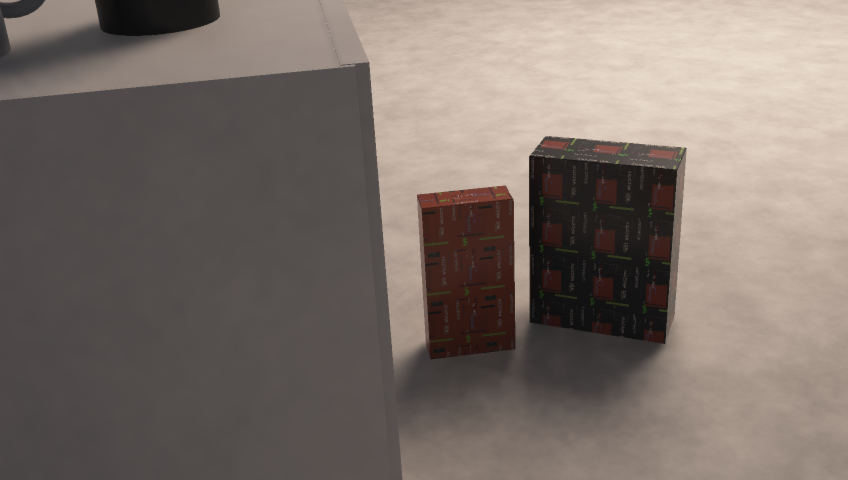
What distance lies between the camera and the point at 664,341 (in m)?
1.070

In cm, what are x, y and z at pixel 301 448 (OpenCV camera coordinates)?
(-8.2, 13.9, 64.0)

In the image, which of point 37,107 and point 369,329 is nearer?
point 37,107

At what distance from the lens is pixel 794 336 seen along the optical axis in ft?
3.517

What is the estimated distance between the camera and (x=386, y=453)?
2.144ft

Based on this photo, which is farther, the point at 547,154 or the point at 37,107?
the point at 547,154

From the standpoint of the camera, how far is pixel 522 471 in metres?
0.892

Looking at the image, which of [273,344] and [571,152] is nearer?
[273,344]

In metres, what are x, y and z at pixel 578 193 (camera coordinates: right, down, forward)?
(0.166, -0.050, 1.032)

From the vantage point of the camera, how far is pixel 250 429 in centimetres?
62.7

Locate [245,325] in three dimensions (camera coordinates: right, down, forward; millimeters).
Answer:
(-110, 53, 593)

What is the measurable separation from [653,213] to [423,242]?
24.4 cm

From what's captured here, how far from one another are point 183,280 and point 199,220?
41 mm

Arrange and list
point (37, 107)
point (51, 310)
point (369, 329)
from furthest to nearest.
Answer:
point (369, 329), point (51, 310), point (37, 107)

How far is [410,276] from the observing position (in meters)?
1.247

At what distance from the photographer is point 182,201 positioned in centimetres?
55.2

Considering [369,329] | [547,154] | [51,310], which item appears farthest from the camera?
[547,154]

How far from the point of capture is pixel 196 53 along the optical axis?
0.578 meters

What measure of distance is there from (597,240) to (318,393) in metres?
0.506

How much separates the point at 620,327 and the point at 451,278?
0.209 m

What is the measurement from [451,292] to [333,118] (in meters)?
0.511

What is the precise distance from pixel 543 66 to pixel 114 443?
161.1cm

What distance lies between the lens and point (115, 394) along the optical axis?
599mm
